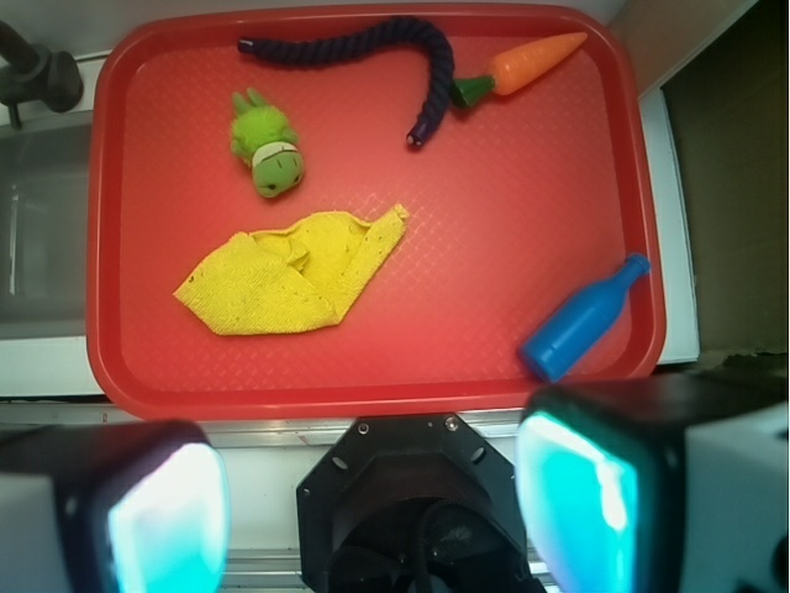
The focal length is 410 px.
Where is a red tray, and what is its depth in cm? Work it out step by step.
Position in the image: (369, 371)
Endpoints: (89, 223), (651, 196)
Size in the image = sqrt((651 - 89)**2 + (223 - 196)**2) = 563 px
Actual size ~ 43.0 cm
Depth = focal length * actual size / size in the image = 410 * 43.0 / 563 = 31.3 cm
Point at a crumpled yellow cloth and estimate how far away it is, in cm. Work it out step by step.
Position in the image: (289, 277)
Endpoints: (179, 300), (388, 256)
Size in the image = sqrt((388 - 179)**2 + (300 - 256)**2) = 214 px
Actual size ~ 15.9 cm
Depth = focal length * actual size / size in the image = 410 * 15.9 / 214 = 30.5 cm
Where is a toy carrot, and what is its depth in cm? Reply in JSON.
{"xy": [530, 61], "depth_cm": 30.6}
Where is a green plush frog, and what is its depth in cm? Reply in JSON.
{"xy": [267, 150], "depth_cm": 28.6}
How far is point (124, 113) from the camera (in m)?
0.315
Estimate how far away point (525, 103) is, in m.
0.323
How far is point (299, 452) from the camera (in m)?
0.305
